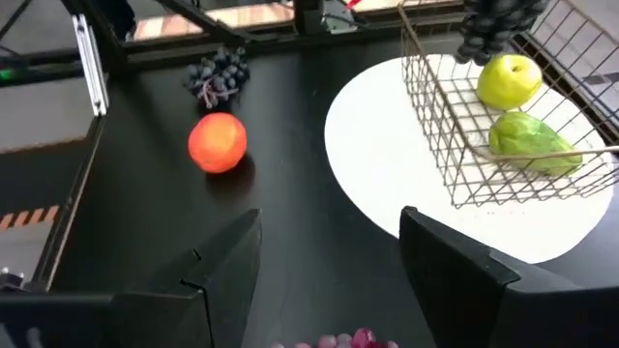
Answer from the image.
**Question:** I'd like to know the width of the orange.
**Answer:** About 7.4 centimeters across.

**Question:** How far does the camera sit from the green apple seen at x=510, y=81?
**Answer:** Looks like 40.6 centimeters.

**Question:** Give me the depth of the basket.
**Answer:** Approximately 46.3 centimeters.

